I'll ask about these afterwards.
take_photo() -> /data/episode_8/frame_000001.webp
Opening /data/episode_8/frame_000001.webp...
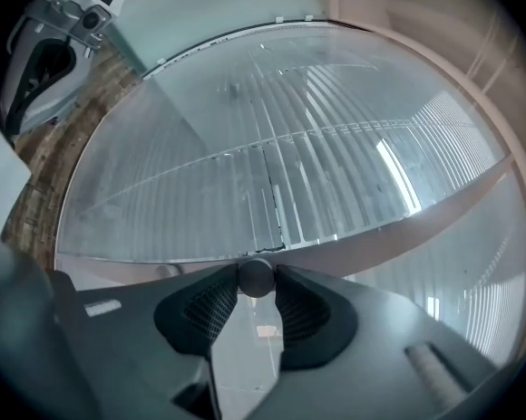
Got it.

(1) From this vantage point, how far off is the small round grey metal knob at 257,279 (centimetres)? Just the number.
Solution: 11.0
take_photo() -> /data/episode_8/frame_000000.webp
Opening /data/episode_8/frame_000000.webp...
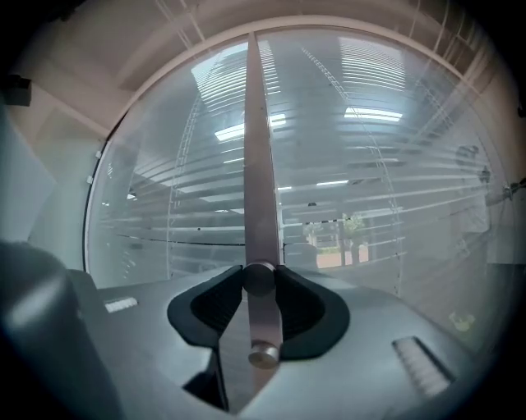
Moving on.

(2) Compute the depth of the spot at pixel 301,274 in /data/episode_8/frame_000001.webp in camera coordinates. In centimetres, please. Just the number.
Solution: 9.0
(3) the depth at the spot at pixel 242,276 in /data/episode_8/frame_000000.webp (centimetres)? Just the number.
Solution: 9.6
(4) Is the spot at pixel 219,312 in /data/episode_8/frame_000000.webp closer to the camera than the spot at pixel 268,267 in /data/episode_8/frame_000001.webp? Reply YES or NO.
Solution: YES
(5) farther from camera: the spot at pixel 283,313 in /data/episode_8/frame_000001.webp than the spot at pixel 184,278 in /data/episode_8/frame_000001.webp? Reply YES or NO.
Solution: YES
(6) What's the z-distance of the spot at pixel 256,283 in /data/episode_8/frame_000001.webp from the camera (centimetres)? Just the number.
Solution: 11.0
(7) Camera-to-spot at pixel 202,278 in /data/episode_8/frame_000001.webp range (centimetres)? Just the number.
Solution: 7.6
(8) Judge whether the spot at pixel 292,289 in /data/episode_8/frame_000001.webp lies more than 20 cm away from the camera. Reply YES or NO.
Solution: NO
